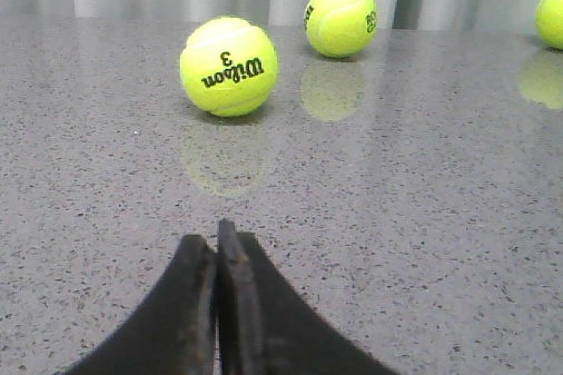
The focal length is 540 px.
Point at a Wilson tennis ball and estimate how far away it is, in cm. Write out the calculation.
Location: (227, 67)
Endpoints: (179, 67), (278, 67)
Span in pixels = 278 - 179 = 99 px
True span ≈ 6.6 cm
Distance from the camera = focal length × true span / span in pixels = 540 × 6.6 / 99 = 36.0 cm
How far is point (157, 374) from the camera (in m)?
0.067
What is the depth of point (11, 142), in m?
0.338
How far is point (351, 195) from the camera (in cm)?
29.0
